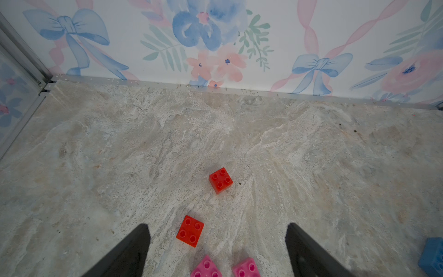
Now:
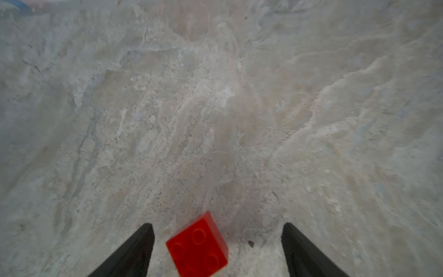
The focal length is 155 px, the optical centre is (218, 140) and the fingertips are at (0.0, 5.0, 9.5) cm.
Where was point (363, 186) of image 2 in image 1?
[279, 165]
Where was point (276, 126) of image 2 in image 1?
[248, 142]
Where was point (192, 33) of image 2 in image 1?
[214, 105]
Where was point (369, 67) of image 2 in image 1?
[279, 126]
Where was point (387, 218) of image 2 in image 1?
[287, 176]
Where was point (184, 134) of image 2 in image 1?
[211, 142]
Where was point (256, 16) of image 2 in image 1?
[239, 104]
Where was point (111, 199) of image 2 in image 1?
[179, 165]
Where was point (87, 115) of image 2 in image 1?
[166, 130]
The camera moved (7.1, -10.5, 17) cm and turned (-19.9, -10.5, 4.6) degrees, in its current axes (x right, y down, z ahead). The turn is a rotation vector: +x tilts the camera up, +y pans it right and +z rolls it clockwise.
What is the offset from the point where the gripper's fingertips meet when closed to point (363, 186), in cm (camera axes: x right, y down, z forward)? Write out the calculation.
Same point in image 1: (279, 165)
Lens distortion: small
With the camera's turn undone = (279, 165) rotated by (19.9, 10.5, -4.6) degrees = (316, 103)
Parallax in y = 103 - 186 = -83 px
Pixels from centre = 103 - 140 = -37 px
Depth = (focal length · move down - pixels from centre · move ahead) / parallax = (155 · (-10.5) - (-37) · 17) / (-83) = (-1627.5 - (-629)) / (-83) = -998.5 / (-83) = 12.0 cm
Right of the camera ≈ 11.3 cm
Down from the camera ≈ 3.3 cm
Offset = (right, down, depth) - fingertips = (11.3, 3.3, 12.0) - (0.0, 5.0, 9.5) = (11.3, -1.7, 2.5) cm
If I closed now, would that point be between the fingertips? no
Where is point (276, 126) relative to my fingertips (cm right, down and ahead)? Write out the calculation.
Same point in image 1: (248, 142)
Lens distortion: small
With the camera's turn undone = (248, 142) rotated by (19.9, 10.5, -4.6) degrees = (280, 80)
Parallax in y = 80 - 126 = -46 px
Pixels from centre = 80 - 140 = -60 px
Depth = (focal length · move down - pixels from centre · move ahead) / parallax = (155 · (-10.5) - (-60) · 17) / (-46) = (-1627.5 - (-1020)) / (-46) = -607.5 / (-46) = 13.2 cm
Right of the camera = (x - centre x) · depth / focal length = (276 - 218) · 13.2 / 155 = 4.9 cm
Down from the camera = (y - centre y) · depth / focal length = (126 - 140) · 13.2 / 155 = -1.2 cm
Offset = (right, down, depth) - fingertips = (4.9, -1.2, 13.2) - (0.0, 5.0, 9.5) = (4.9, -6.2, 3.7) cm
If I closed now, would that point be between the fingertips? no
